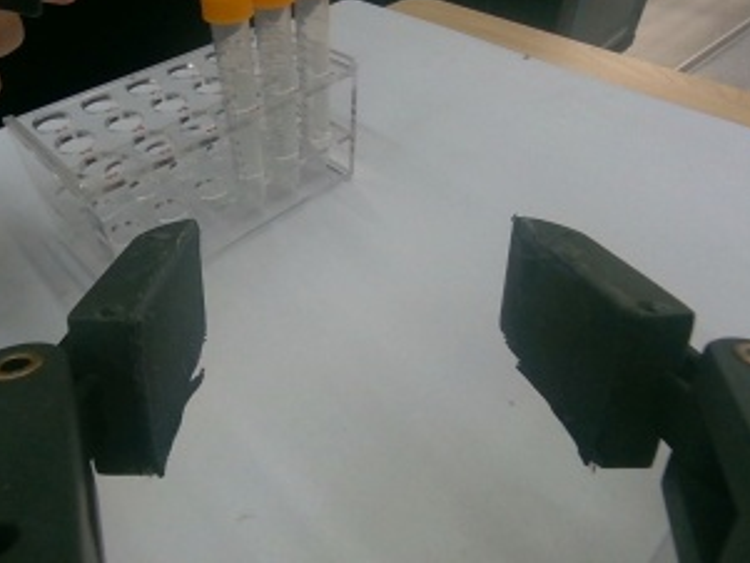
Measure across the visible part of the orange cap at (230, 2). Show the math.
Actual size ≈ 1.9 cm
Opposite edges: (203, 2), (250, 2)
Apparent size = 250 − 203 = 47 px
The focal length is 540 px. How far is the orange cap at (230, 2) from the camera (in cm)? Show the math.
Distance = focal length × actual size / apparent size = 540 × 1.9 / 47 = 21.8 cm
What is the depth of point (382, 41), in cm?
46.6
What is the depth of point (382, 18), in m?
0.502
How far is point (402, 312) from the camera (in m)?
0.253
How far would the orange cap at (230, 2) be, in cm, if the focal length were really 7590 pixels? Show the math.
Distance = focal length × actual size / apparent size = 7590 × 1.9 / 47 = 306.8 cm
